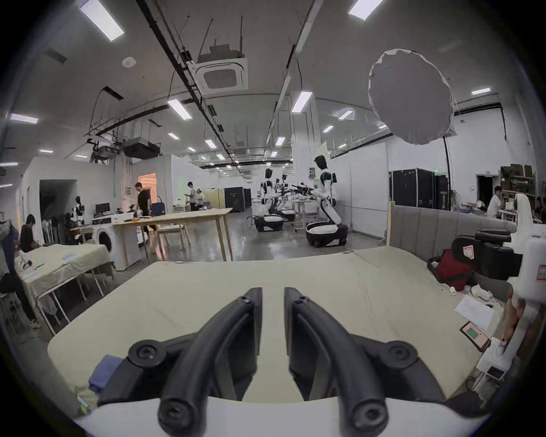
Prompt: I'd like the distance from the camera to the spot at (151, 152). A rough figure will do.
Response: 5.2 metres

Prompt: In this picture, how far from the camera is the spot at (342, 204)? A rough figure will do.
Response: 3.6 metres

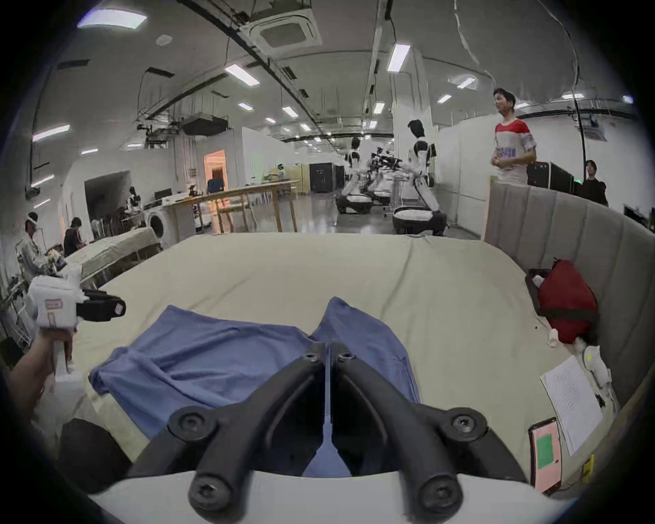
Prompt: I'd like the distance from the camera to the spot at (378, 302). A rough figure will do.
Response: 0.5 metres

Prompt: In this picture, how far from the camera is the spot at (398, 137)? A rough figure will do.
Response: 4.6 metres

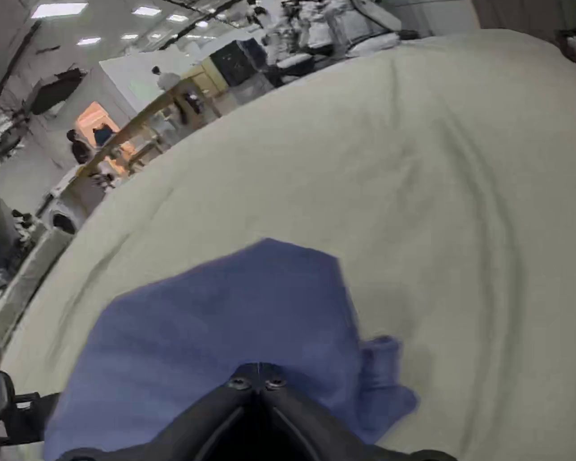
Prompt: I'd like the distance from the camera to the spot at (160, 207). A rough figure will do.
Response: 0.5 metres

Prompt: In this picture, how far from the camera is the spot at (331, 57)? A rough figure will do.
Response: 3.7 metres

